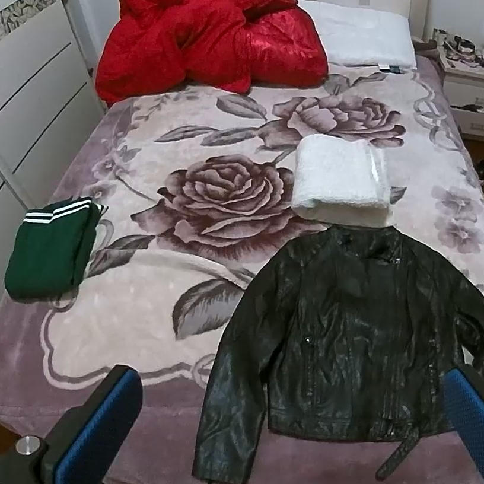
the bed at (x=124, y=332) distance from the folded white fleece at (x=342, y=181): 64 cm
the folded green garment at (x=51, y=251) → the red quilt at (x=206, y=30) length: 97 cm
shallower of the red quilt and the folded green garment: the folded green garment
closer: the black leather jacket or the folded white fleece: the black leather jacket
